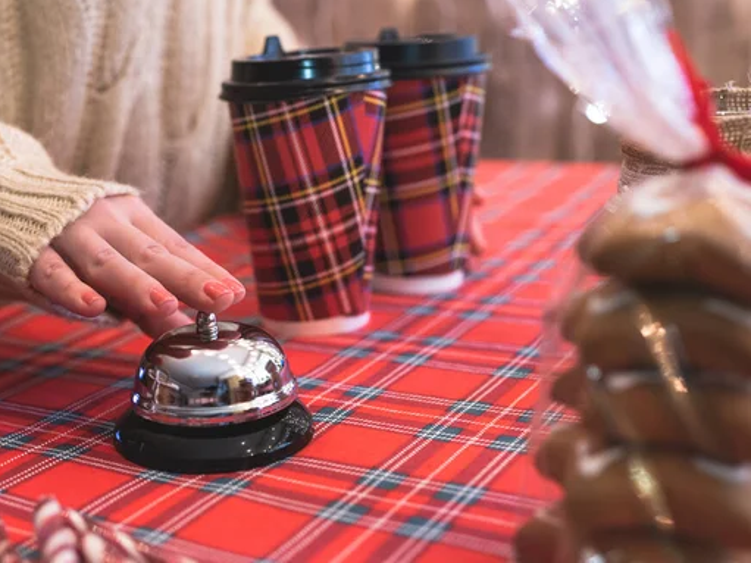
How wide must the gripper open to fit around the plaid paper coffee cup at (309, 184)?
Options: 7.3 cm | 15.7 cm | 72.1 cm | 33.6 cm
7.3 cm
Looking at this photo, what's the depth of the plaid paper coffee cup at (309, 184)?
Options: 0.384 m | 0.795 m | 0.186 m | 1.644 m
0.795 m
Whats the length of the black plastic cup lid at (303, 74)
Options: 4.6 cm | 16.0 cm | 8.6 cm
8.6 cm
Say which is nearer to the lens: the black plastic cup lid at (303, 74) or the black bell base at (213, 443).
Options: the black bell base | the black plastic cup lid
the black bell base
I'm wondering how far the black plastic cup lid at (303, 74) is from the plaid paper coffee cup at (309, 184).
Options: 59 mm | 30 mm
59 mm
